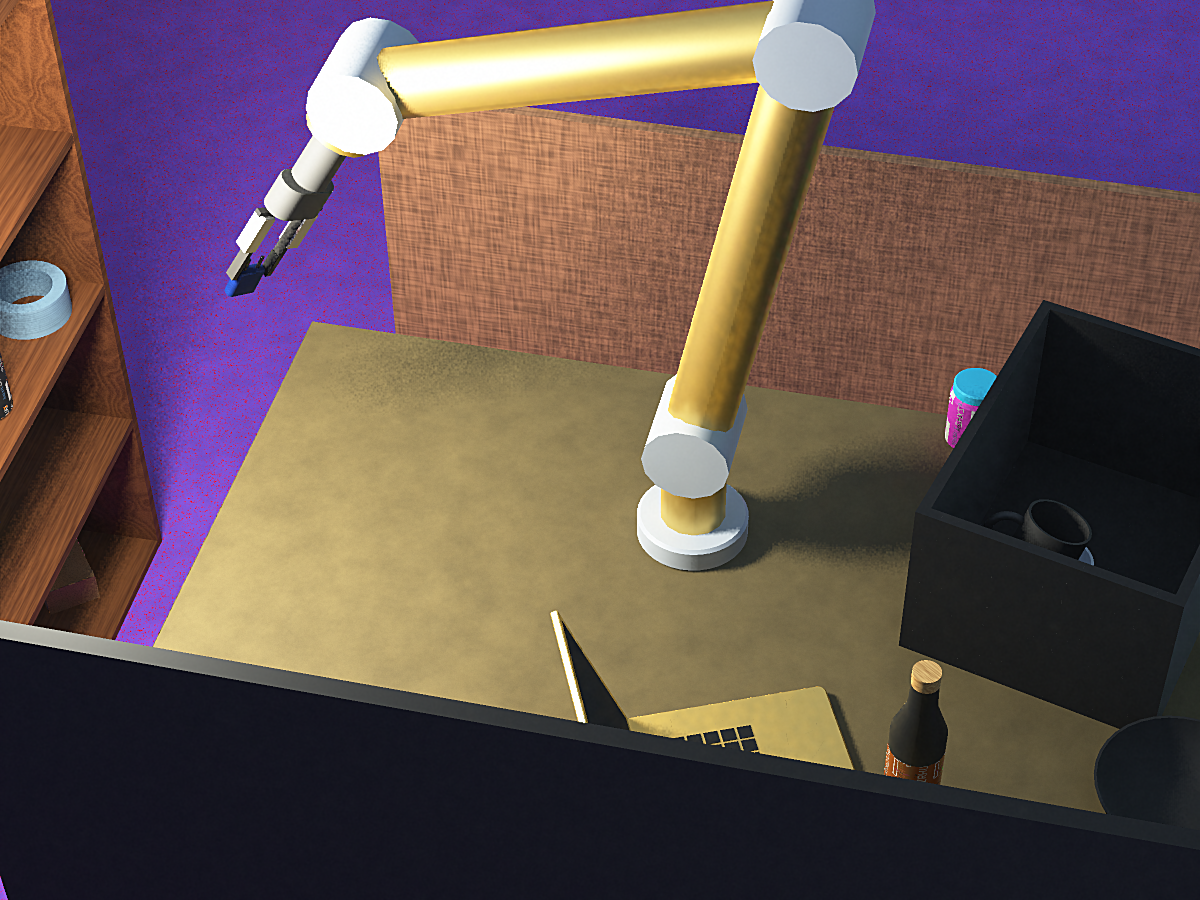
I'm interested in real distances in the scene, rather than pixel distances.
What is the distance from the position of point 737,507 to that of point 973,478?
0.947ft

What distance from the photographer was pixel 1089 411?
276.8cm

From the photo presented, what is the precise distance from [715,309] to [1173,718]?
2.191ft

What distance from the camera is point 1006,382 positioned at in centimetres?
260.7

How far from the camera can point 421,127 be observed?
3205 mm

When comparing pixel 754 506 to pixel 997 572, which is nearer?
pixel 997 572

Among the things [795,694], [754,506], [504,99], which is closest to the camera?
[504,99]

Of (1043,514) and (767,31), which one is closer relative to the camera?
(767,31)

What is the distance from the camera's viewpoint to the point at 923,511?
8.063 feet

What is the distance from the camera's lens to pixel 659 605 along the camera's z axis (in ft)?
8.72

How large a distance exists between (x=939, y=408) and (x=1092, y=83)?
1386 millimetres

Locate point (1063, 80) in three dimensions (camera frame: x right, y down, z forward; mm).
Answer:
(915, -730, 4478)

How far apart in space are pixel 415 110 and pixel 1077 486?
0.96m

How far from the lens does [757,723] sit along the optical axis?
2.51m

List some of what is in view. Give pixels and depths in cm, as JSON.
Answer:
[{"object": "bottle", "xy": [919, 729], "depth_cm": 231.3}]

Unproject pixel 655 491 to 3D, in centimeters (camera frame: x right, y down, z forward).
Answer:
(6.7, 5.0, 274.4)

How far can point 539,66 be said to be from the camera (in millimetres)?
2319

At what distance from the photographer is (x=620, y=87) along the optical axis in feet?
7.54
